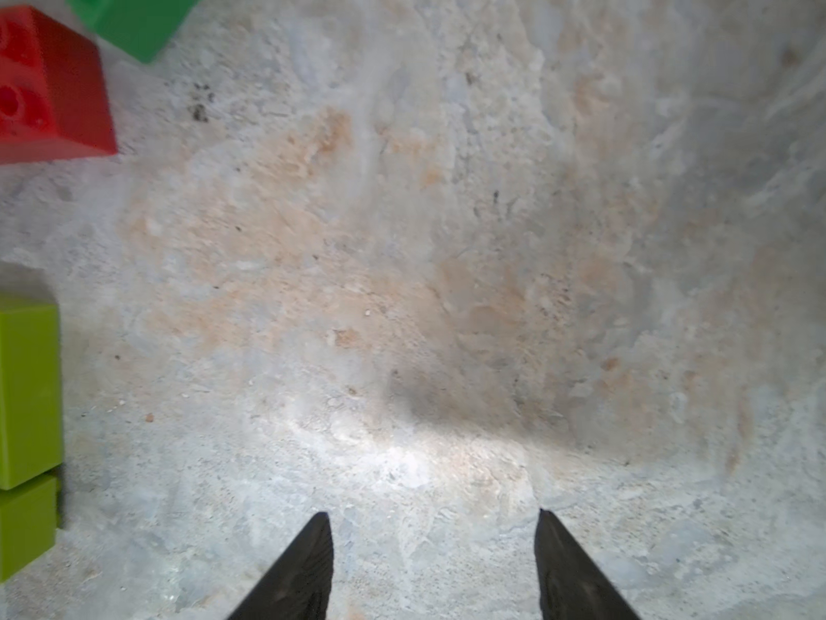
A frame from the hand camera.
Quick one: fingertip distance to the joined block at (18,328) in inches? Round it. Number only.
6
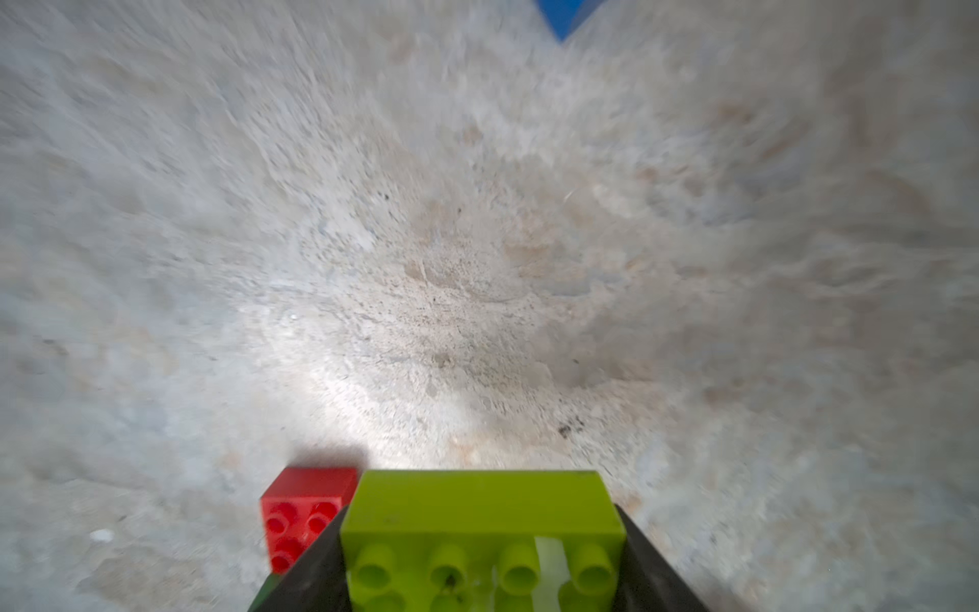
Quick one: fingertip distance to the green brick at (454,540) in inches? Round it. Number only.
1
